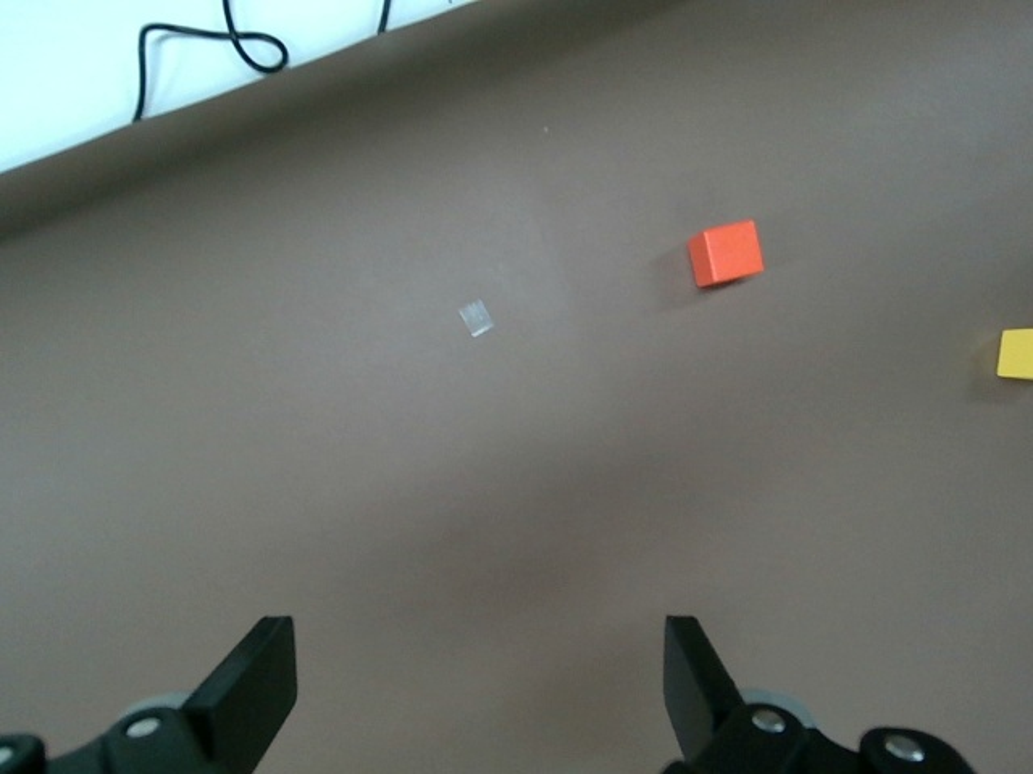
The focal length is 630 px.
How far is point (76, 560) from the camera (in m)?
0.599
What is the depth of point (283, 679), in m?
0.144
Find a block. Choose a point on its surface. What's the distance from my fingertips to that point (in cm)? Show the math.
Where the fingertips would meet: at (482, 630), depth ≈ 16.4 cm
Block: at (722, 250), depth ≈ 57.9 cm
Forward = object depth − fingertip depth = 57.9 − 16.4 = 41.5 cm
Right of the fingertips ≈ 19.7 cm
Down from the fingertips ≈ -19.5 cm
Total distance = √(forward² + right² + down²) = √(41.5² + 19.7² + (-19.5)²) = 49.9 cm
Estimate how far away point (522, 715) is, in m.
0.637
